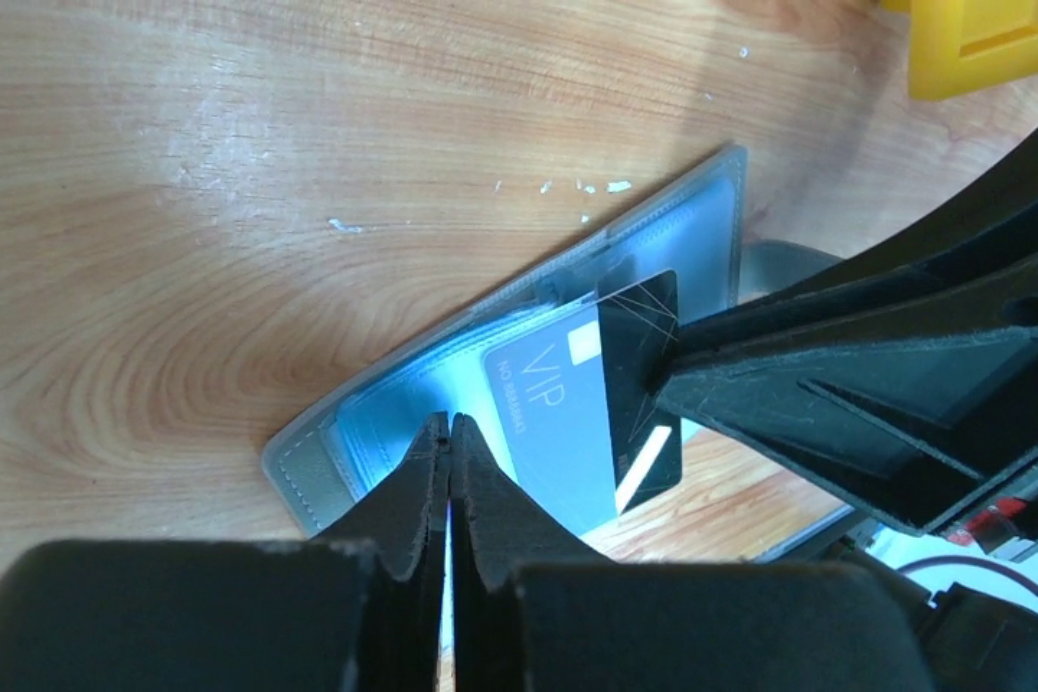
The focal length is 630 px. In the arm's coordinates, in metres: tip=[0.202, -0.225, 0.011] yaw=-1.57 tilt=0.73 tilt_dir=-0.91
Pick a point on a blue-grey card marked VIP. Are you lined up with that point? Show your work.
Blue-grey card marked VIP: at (542, 368)
Spot straight below the gripper: (428, 409)
Gap right in the image ≈ 0.027 m
Gap up in the image ≈ 0.009 m
Image right, in the arm's axes = (cos(yaw), sin(yaw)) = (cos(-1.57), sin(-1.57)) = (0.001, -1.000)
Image up, in the arm's axes = (-sin(yaw), cos(yaw)) = (1.000, 0.001)
Move = gap right * image right + gap up * image up = 0.027 * (0.001, -1.000) + 0.009 * (1.000, 0.001) = (0.009, -0.027) m
Target = tip + move = (0.202, -0.225) + (0.009, -0.027) = (0.211, -0.252) m
Distance to move = sqrt(0.009^2 + (-0.027)^2) = 0.028 m
Lined up (within 0.02 m)? 0.028 >= 0.02, so no
